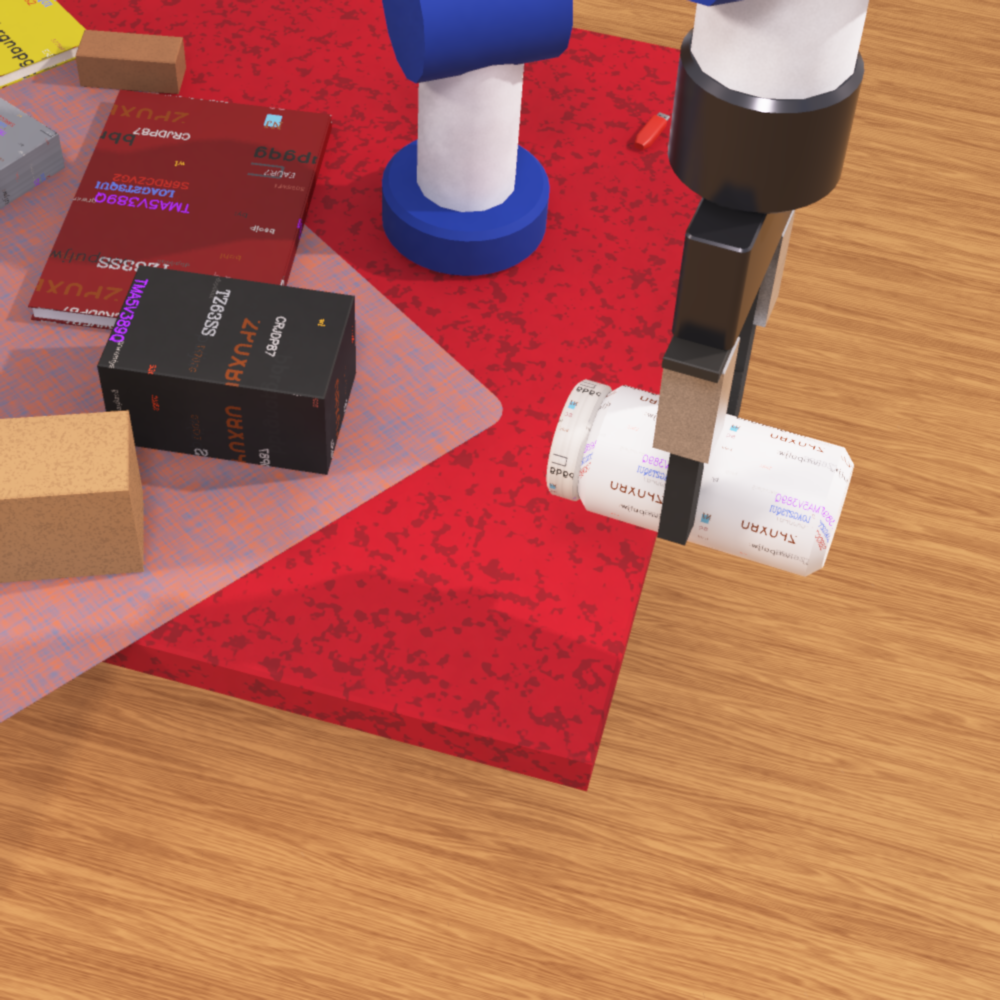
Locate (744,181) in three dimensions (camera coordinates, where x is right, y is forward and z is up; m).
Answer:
(0.088, 0.600, 0.114)

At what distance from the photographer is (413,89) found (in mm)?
1103

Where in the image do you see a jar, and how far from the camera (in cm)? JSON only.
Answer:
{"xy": [741, 488], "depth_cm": 72.8}

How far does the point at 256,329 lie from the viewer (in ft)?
2.856

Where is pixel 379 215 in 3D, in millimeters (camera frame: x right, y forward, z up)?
(-74, 1023, 174)

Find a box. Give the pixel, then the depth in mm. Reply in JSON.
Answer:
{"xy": [232, 368], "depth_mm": 852}

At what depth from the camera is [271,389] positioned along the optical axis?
2.771 feet

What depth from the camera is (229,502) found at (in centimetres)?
87.5

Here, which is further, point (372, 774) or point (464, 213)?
point (372, 774)

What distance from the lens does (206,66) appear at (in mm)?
1106

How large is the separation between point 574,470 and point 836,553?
976 millimetres

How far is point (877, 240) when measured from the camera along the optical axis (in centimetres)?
197.7

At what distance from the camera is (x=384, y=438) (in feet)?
2.982

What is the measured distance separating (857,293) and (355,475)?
1157mm

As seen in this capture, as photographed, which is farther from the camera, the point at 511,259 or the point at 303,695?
the point at 511,259

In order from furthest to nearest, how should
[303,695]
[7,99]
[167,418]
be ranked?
[7,99], [167,418], [303,695]

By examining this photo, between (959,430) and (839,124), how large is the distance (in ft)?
4.125

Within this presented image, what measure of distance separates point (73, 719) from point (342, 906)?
1.008ft

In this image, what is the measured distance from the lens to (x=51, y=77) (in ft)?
3.576
